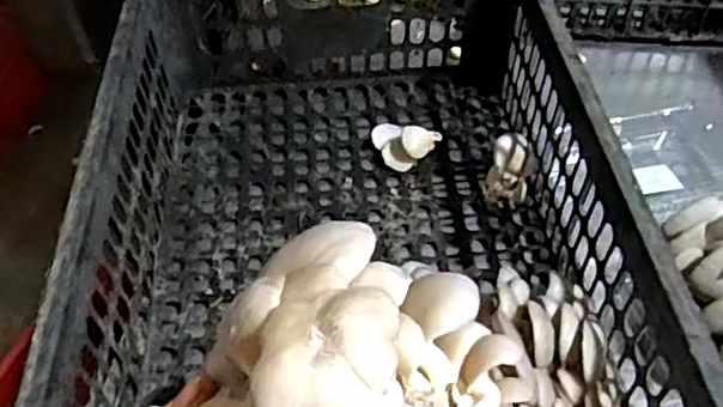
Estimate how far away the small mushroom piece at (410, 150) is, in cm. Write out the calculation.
Edges: (370, 133), (442, 139)
Actual size ≈ 7.6 cm
Size in pixels = √((442 − 370)² + (139 − 133)²) = 72 px
Focal length ≈ 680 px
Distance from the camera = focal length × actual size / size in pixels = 680 × 7.6 / 72 = 71.8 cm
